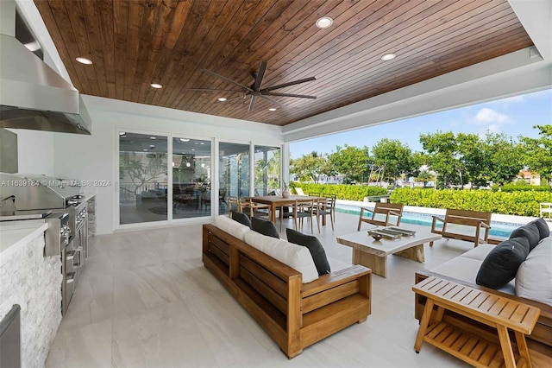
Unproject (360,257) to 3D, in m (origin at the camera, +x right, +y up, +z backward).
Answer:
(1.18, -1.02, -3.29)

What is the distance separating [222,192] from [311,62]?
4.70 meters

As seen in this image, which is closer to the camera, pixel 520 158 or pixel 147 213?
pixel 147 213

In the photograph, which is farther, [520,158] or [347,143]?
[347,143]

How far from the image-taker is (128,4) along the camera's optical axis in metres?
2.28

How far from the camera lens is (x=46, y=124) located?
2.46 metres

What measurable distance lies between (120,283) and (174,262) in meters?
0.78

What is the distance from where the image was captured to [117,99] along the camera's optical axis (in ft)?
17.2

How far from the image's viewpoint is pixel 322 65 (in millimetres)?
3607

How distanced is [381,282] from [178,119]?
19.0 feet

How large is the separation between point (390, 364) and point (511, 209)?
8944 millimetres

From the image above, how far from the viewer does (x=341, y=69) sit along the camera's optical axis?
377cm

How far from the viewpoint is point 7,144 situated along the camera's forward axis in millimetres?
2514

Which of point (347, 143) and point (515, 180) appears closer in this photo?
point (515, 180)

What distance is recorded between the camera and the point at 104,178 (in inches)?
208

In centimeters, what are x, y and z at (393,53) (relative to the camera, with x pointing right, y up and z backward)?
(163, 180, -330)

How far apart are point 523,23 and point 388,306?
3198 millimetres

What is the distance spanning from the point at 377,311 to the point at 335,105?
4.82 metres

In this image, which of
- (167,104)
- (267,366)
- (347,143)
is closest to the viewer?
(267,366)

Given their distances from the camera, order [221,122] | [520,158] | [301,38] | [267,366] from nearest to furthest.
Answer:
[267,366] < [301,38] < [221,122] < [520,158]

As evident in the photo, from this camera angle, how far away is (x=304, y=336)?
1.67 m

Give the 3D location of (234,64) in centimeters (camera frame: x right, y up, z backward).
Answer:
(-62, 178, -354)

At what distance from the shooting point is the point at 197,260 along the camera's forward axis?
3596 millimetres
